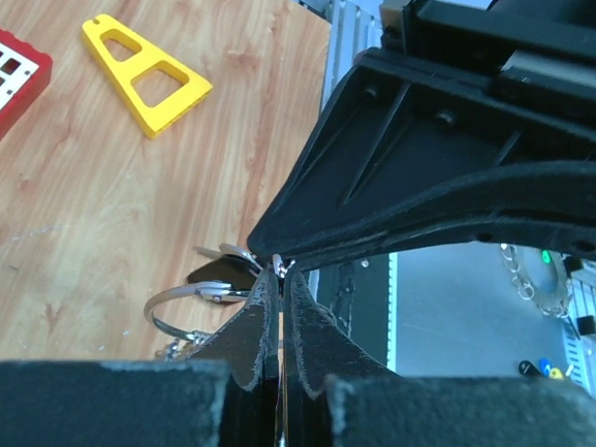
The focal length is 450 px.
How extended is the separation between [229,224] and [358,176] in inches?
12.07

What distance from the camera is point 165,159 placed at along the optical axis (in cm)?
43.4

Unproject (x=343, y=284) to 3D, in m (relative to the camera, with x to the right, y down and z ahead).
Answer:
(0.049, 0.067, 0.492)

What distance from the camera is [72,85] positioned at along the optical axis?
41.0cm

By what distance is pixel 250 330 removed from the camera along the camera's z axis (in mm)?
94

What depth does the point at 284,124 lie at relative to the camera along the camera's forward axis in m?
0.54

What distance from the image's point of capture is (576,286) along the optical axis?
0.75 meters

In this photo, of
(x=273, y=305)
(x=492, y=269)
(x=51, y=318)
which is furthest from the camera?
(x=492, y=269)

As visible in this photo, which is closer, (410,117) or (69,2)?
(410,117)

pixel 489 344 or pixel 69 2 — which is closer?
pixel 69 2

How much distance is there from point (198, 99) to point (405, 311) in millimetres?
333

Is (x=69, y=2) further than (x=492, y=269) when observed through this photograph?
No

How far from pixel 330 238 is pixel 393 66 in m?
0.06

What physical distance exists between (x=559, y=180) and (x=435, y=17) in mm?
66

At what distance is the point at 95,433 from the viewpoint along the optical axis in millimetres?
31

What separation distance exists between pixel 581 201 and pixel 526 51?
47mm

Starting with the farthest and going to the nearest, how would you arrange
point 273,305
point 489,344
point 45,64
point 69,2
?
point 489,344
point 69,2
point 45,64
point 273,305

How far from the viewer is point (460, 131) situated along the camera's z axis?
0.15 meters

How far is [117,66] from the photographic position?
42.6 centimetres

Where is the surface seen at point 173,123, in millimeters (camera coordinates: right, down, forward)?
(-128, -102, 452)

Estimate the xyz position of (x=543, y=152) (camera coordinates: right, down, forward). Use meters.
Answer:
(0.073, -0.021, 0.135)

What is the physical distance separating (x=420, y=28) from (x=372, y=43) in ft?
1.95

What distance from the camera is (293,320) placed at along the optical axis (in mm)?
101
